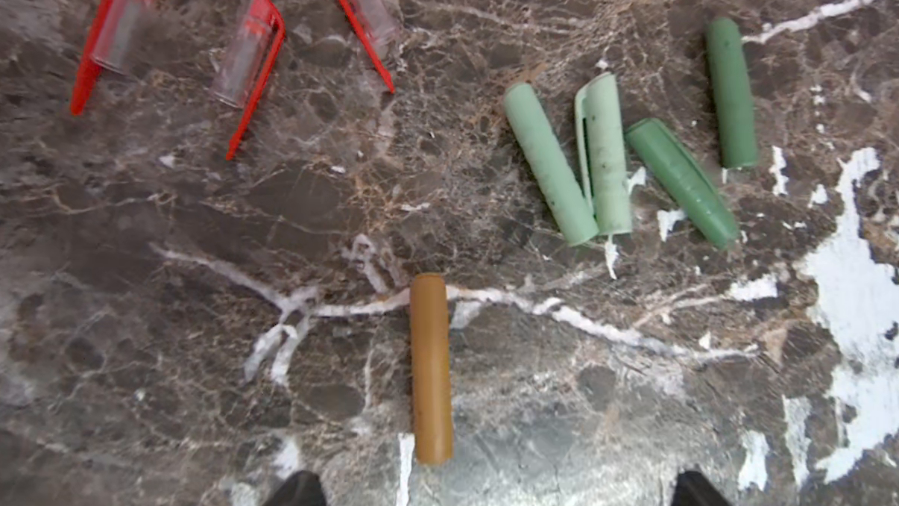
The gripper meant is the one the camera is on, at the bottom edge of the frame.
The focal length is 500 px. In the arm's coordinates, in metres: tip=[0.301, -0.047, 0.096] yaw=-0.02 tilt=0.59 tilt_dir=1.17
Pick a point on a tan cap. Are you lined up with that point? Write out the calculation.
Tan cap: at (431, 369)
Where the gripper would land: (433, 394)
Error right in the picture ≈ -0.001 m
Error up in the picture ≈ 0.008 m
Picture right, in the arm's axes = (cos(yaw), sin(yaw)) = (cos(-0.02), sin(-0.02)) = (1.000, -0.020)
Picture up, in the arm's axes = (-sin(yaw), cos(yaw)) = (0.020, 1.000)
Move = error right × picture right + error up × picture up = -0.001 × (1.000, -0.020) + 0.008 × (0.020, 1.000) = (-0.001, 0.008) m
Goal = tip + move = (0.301, -0.047) + (-0.001, 0.008) = (0.300, -0.039) m
Length of the move = √((-0.001)² + 0.008²) = 0.008 m
Lined up (within 0.02 m)? 0.008 < 0.02, so yes
